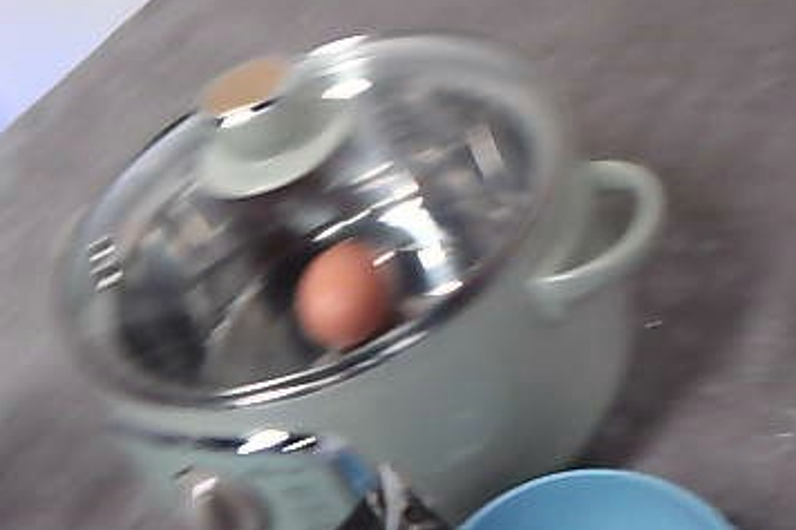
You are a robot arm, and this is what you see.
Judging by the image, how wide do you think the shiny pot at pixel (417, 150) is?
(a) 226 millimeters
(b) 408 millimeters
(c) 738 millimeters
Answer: a
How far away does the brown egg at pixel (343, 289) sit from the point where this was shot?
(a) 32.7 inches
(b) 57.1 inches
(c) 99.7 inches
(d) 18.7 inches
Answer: d
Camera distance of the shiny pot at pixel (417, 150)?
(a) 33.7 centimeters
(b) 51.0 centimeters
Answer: b
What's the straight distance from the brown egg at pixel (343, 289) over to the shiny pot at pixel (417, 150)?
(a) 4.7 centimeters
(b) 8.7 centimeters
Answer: b
